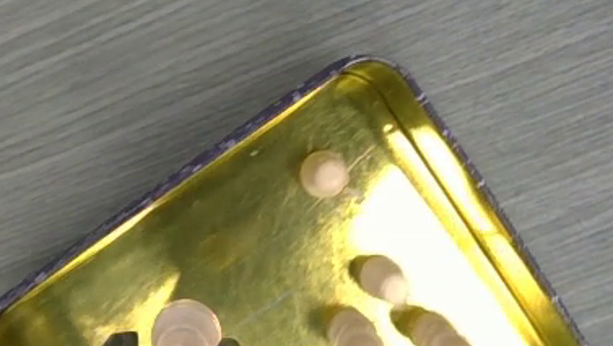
- Report the depth value at the yellow tray near (267,249). Tell me briefly.
- 10.1 inches from the camera.
- What distance is there between the surface at (291,187) and the yellow tray near (267,249)? Tell me briefly.
- Best guess: 0.9 inches.
- What's the range from the camera to the surface at (86,130)? Tell me briefly.
- The surface at (86,130) sits about 9.9 inches away.
